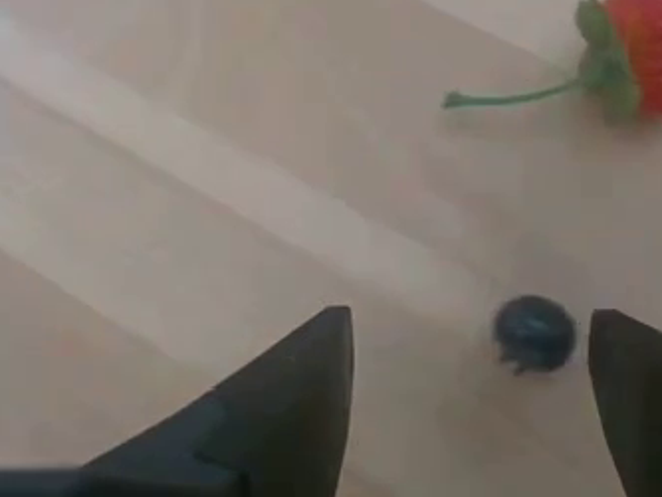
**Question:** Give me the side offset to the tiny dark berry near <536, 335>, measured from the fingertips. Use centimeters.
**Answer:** Measured left/right from the fingertips, the tiny dark berry near <536, 335> sits 1.1 cm right.

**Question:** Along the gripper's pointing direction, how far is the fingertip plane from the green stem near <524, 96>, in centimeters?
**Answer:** The gripper's remaining advance to be level with the green stem near <524, 96> is 4.3 cm.

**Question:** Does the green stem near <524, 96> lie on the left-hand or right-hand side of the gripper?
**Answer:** To center on the green stem near <524, 96>, the arm must translate right.

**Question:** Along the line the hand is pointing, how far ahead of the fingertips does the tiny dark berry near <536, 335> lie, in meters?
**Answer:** The forward offset of the tiny dark berry near <536, 335> from the gripper's fingertips along the tool axis is 0.012 m.

